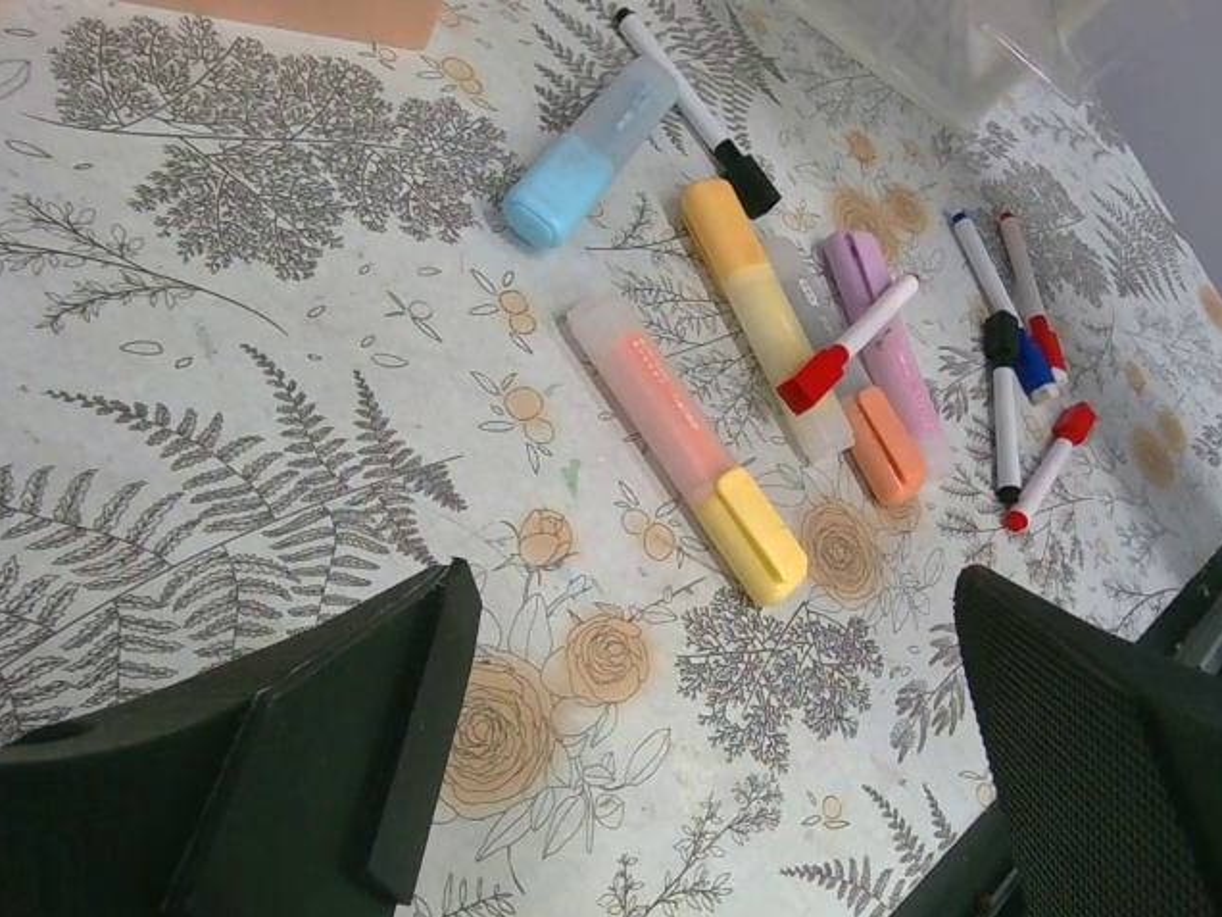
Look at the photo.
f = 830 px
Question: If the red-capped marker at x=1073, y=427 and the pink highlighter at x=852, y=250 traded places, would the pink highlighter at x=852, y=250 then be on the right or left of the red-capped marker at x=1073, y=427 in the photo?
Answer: right

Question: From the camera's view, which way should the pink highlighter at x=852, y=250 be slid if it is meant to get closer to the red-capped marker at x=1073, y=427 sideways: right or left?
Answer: right

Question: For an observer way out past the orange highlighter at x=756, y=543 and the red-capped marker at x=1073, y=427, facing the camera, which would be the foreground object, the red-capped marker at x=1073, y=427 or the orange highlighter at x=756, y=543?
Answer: the red-capped marker

